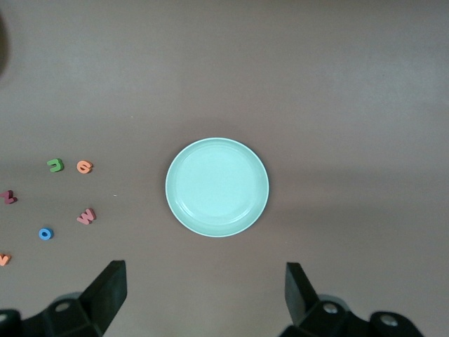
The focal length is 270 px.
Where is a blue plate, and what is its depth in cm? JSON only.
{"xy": [217, 186], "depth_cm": 54.0}
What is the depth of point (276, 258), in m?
0.58
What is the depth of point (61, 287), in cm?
59.6
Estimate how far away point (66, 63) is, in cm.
49.8
